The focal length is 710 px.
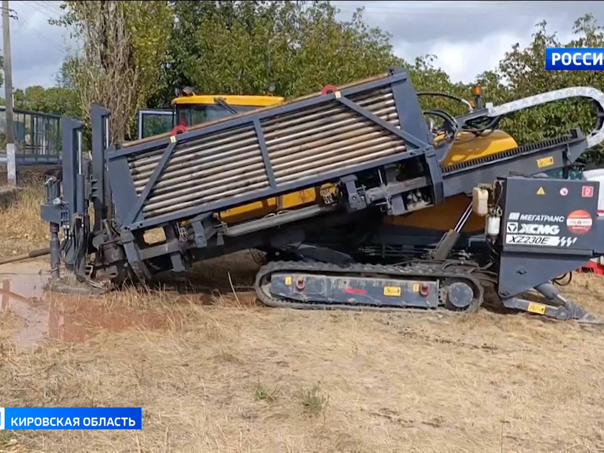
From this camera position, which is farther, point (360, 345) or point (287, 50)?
point (287, 50)

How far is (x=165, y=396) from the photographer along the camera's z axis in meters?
4.71

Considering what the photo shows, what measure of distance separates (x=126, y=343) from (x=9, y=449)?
2.15m

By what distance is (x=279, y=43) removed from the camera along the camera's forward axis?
18.0 m

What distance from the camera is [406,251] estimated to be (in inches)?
316

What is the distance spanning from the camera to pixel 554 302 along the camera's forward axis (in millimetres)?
7371

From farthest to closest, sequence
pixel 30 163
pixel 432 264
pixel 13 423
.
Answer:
pixel 30 163, pixel 432 264, pixel 13 423

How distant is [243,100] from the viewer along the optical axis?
923cm

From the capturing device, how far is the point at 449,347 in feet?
20.3

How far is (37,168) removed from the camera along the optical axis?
20360 millimetres

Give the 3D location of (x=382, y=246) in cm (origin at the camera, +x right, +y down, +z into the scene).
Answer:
(91, 23, 805)

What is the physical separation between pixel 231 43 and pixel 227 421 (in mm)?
15718

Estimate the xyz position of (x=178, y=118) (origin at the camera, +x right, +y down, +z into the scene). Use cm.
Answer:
(-162, -142, 931)

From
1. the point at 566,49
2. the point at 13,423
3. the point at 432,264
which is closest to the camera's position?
the point at 13,423

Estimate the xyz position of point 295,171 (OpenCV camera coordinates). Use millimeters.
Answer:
(-60, -541, 6957)

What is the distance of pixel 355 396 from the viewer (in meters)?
4.87

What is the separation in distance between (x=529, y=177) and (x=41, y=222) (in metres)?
8.45

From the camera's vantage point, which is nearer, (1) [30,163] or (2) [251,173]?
(2) [251,173]

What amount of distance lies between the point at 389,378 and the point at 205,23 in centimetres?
1945

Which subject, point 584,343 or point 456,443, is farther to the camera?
point 584,343

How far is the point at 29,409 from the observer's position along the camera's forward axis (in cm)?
426

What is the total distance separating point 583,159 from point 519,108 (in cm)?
849

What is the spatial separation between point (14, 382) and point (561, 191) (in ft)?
16.8
